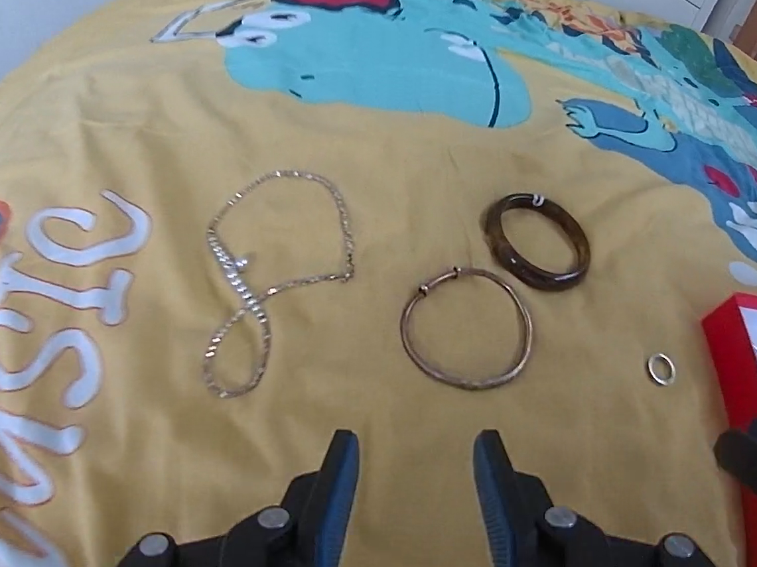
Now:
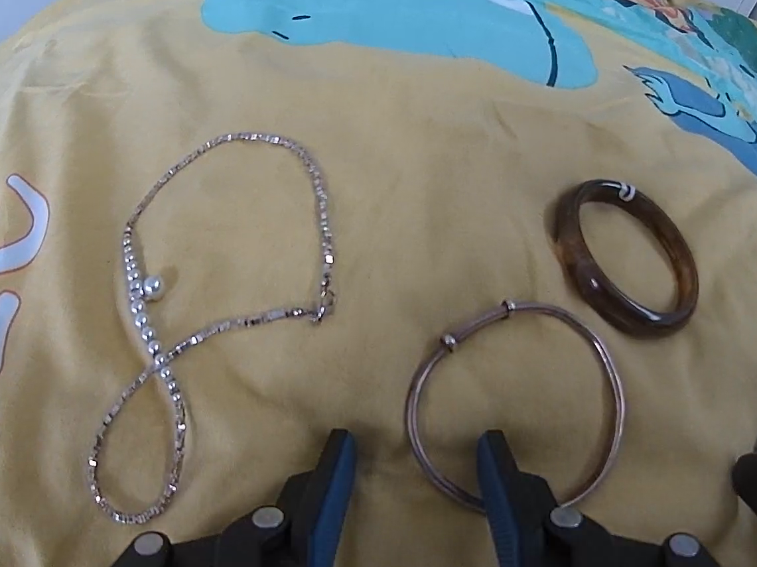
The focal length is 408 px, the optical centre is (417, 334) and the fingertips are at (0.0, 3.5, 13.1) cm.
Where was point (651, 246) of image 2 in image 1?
[557, 234]
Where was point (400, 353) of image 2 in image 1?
[395, 299]
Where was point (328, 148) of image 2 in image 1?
[343, 181]
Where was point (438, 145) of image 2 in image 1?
[412, 177]
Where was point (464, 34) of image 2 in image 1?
[429, 89]
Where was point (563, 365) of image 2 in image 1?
[492, 302]
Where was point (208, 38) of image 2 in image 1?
[239, 92]
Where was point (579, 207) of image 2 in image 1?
[502, 212]
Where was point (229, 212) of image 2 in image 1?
[285, 221]
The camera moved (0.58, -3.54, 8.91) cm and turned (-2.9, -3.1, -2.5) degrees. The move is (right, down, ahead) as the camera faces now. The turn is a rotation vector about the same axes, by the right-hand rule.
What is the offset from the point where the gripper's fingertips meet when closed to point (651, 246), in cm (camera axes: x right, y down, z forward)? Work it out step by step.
Same point in image 1: (557, 234)
Lens distortion: too large to triangulate
Depth: about 15.8 cm
Right of the camera: about 10.5 cm
Down from the camera: about -4.0 cm
Offset = (right, down, depth) - fingertips = (10.5, -4.0, 15.8) - (0.0, 3.5, 13.1) = (10.5, -7.5, 2.7) cm
Is that point where the fingertips would close? no
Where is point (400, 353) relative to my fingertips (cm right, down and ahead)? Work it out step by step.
Same point in image 1: (395, 299)
Lens distortion: small
With the camera's turn undone = (395, 299) rotated by (2.9, 3.1, 2.5) degrees = (419, 278)
Parallax in y = 278 - 353 = -75 px
Pixels from centre = 278 - 334 = -56 px
Depth = (focal length * move down - pixels from centre * move ahead) / parallax = (408 * (-3.54) - (-56) * 8.91) / (-75) = (-1444.32 - (-498.96)) / (-75) = -945.36 / (-75) = 12.6 cm
Right of the camera = (x - centre x) * depth / focal length = (400 - 417) * 12.6 / 408 = -0.5 cm
Down from the camera = (y - centre y) * depth / focal length = (353 - 334) * 12.6 / 408 = 0.6 cm
Offset = (right, down, depth) - fingertips = (-0.5, 0.6, 12.6) - (0.0, 3.5, 13.1) = (-0.5, -2.9, -0.5) cm
Is that point where the fingertips would close? no
